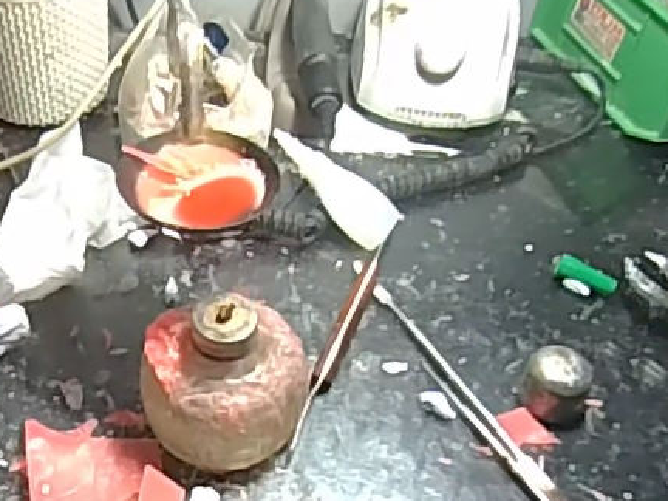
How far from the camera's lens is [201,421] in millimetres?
365

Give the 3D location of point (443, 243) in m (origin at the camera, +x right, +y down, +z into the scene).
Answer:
(0.063, -0.004, 0.517)

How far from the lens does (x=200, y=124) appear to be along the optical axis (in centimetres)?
40.1

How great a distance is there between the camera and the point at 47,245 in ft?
1.402

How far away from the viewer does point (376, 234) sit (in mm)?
500

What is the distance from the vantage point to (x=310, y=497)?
0.392 m

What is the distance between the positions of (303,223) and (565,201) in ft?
0.567

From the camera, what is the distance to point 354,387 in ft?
1.437

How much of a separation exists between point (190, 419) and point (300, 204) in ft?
0.584

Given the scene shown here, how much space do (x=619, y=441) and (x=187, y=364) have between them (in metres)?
0.215

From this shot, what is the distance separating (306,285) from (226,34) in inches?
6.06

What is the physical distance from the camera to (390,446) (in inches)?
16.43

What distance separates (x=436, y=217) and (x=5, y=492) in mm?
292

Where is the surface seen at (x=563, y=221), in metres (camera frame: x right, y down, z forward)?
(0.139, -0.018, 0.546)

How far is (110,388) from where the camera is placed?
0.414 metres

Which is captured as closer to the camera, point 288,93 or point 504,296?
point 504,296

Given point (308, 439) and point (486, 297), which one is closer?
point (308, 439)

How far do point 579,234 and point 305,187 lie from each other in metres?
0.169

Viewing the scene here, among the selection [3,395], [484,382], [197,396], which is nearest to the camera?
[197,396]

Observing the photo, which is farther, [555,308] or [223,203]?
[555,308]

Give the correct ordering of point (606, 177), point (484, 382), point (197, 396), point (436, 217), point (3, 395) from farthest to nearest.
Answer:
point (606, 177) > point (436, 217) > point (484, 382) > point (3, 395) > point (197, 396)

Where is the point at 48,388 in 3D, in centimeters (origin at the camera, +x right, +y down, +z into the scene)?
(-14.0, 6.8, 41.0)

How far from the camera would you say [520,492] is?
16.00 inches
